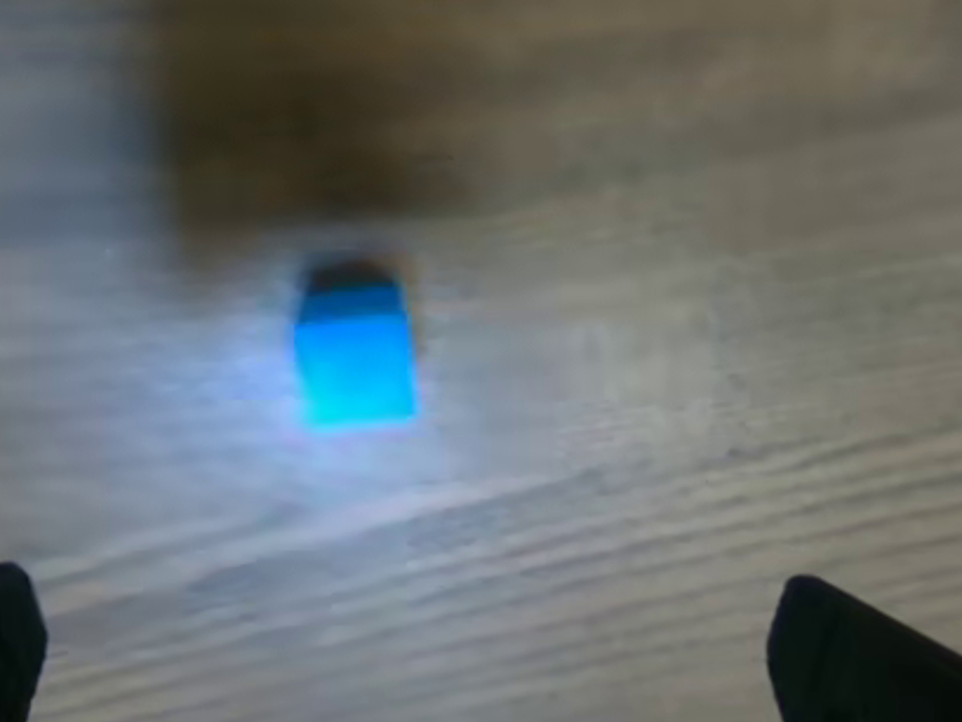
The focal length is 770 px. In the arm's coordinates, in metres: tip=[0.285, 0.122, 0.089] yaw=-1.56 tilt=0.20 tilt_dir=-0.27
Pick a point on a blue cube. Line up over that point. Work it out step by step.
Blue cube: pixel (353, 356)
Spot straight below the gripper: (389, 409)
Offset right in the image: about -0.008 m
Offset up in the image: about 0.012 m
Image right, in the arm's axes = (cos(yaw), sin(yaw)) = (cos(-1.56), sin(-1.56)) = (0.011, -1.000)
Image up, in the arm's axes = (-sin(yaw), cos(yaw)) = (1.000, 0.011)
Move = offset right * image right + offset up * image up = -0.008 * (0.011, -1.000) + 0.012 * (1.000, 0.011) = (0.012, 0.008) m
New position = tip + move = (0.285, 0.122) + (0.012, 0.008) = (0.297, 0.130) m
Distance to move = sqrt(0.012^2 + 0.008^2) = 0.014 m
Lined up already (within 0.02 m)? 0.014 < 0.02, so yes
